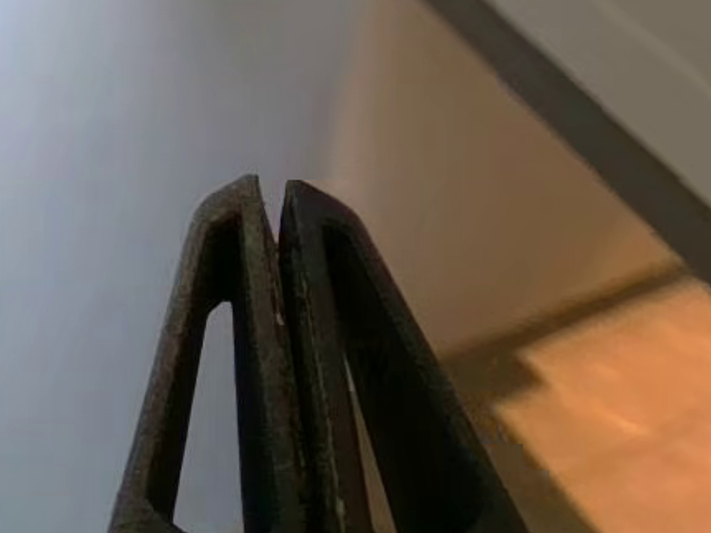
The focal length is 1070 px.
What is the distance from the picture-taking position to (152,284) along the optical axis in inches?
30.22

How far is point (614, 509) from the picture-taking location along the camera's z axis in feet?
4.125

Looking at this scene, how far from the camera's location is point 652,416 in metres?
1.352

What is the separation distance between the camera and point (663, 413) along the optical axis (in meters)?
1.359

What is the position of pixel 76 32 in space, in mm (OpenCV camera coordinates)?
(-161, -135, 592)

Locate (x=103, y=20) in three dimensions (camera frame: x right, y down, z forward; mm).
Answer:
(-147, -142, 597)

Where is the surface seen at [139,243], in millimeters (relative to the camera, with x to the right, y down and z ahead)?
(-155, -16, 739)

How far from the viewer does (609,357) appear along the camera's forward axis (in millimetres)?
1409

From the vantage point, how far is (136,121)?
2.171ft

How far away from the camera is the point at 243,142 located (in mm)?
728

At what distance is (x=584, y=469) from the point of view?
1287mm

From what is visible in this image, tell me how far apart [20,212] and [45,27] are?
13.4 cm

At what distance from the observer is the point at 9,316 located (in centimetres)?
71.2
